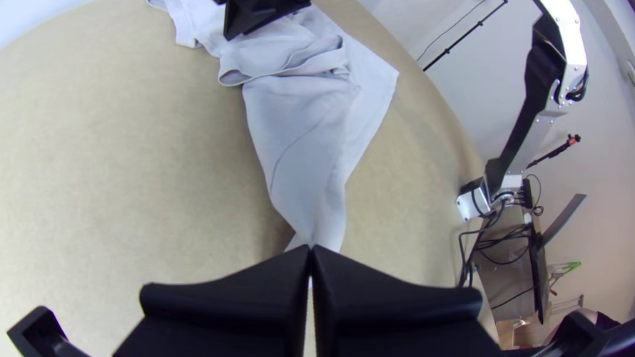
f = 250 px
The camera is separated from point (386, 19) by 1032 millimetres.
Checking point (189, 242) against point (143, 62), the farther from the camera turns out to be point (143, 62).
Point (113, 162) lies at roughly 177 millimetres from the camera.
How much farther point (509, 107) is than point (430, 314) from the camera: 1278 millimetres.
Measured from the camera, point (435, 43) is 1318 millimetres away.
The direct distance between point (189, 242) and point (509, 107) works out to 1957 millimetres.
